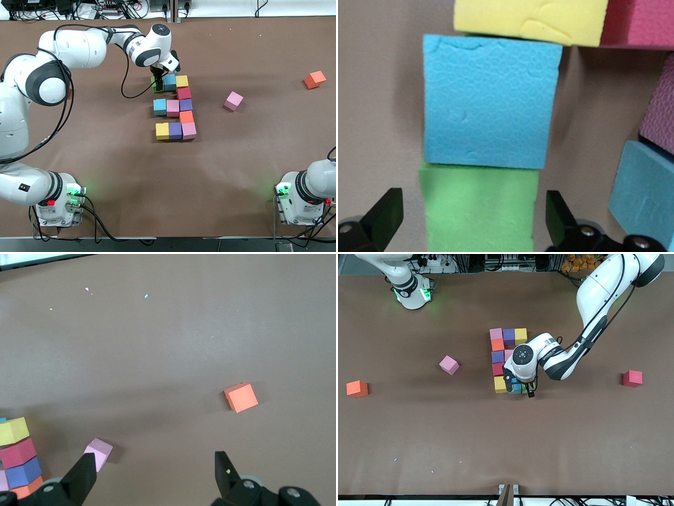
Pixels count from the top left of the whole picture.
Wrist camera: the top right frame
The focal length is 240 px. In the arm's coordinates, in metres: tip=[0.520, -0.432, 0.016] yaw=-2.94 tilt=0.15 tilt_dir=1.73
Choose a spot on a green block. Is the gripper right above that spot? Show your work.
Green block: pixel (476, 215)
Going straight down, the gripper lands at: (475, 203)
Gap right in the image ≈ 0.003 m
Gap up in the image ≈ 0.017 m (measured in the arm's xy plane; from this camera angle, the point appears below the landing spot)
Image right, in the arm's axes = (cos(yaw), sin(yaw)) = (cos(-2.94), sin(-2.94)) = (-0.980, -0.200)
Image up, in the arm's axes = (-sin(yaw), cos(yaw)) = (0.200, -0.980)
Move = gap right × image right + gap up × image up = 0.003 × (-0.980, -0.200) + 0.017 × (0.200, -0.980) = (0.000, -0.017) m
Goal = tip + move = (0.520, -0.432) + (0.000, -0.017) = (0.520, -0.449) m
Distance to move = √(0.000² + (-0.017)²) = 0.017 m
Lined up (within 0.02 m)? 0.017 < 0.02, so yes
